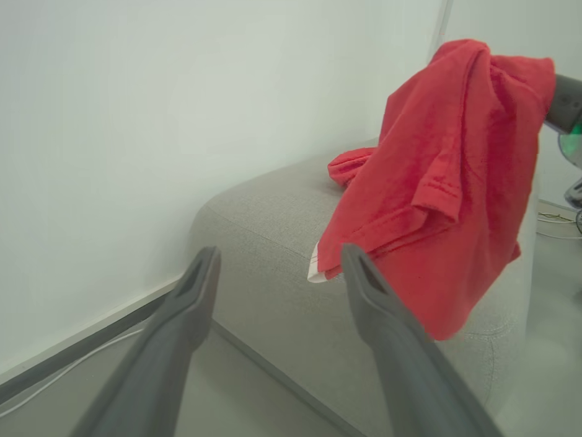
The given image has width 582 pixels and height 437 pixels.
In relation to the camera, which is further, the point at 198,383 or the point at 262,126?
the point at 262,126

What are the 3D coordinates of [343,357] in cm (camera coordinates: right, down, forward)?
(7.3, 19.3, 41.1)

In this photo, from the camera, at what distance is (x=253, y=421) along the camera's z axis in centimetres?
54.4

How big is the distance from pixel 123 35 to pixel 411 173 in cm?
52.9

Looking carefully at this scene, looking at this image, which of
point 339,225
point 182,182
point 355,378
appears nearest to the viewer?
point 339,225

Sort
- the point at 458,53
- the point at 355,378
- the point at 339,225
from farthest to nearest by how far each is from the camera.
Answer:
the point at 355,378 > the point at 339,225 > the point at 458,53

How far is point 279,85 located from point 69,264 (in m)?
0.652

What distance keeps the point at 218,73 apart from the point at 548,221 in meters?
1.644

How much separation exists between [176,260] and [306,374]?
46.2cm

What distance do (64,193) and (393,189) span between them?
547 millimetres

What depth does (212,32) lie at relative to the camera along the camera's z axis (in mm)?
614

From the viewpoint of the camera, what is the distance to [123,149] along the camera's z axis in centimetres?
56.3

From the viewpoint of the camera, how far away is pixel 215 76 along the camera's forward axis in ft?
2.161

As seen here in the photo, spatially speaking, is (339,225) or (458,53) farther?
(339,225)

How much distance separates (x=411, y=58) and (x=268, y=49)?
1.015m

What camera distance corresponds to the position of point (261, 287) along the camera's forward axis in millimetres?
483

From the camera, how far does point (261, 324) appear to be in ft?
1.656

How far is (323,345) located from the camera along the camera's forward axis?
428 millimetres

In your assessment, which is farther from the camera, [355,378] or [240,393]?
[240,393]

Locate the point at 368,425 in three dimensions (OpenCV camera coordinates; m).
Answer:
(0.112, 0.297, 0.416)

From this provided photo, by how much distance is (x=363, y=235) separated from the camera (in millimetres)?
228

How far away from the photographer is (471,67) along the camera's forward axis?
0.188 metres

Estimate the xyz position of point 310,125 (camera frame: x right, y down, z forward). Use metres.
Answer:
(0.068, -0.306, 1.014)
